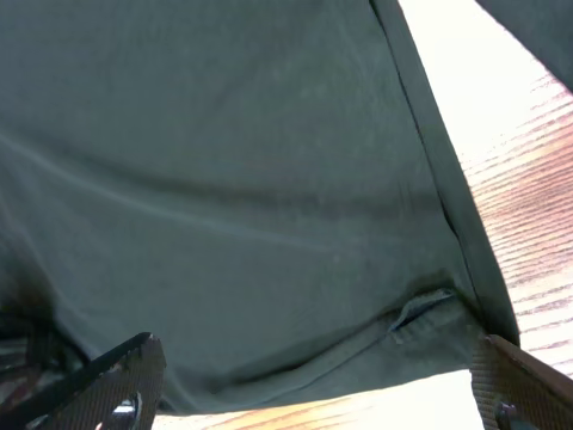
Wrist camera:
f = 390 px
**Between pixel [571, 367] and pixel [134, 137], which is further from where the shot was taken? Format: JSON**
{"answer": "pixel [134, 137]"}

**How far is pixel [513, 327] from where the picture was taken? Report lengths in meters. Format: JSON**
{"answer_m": 0.199}

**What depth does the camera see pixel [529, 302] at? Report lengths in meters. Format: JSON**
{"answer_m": 0.193}

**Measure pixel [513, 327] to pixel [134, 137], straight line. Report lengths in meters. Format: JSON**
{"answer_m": 0.278}

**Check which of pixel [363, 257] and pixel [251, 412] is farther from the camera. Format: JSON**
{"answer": "pixel [251, 412]"}

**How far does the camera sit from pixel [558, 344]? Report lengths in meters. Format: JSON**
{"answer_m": 0.191}

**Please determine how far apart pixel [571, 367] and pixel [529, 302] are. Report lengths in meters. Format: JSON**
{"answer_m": 0.041}

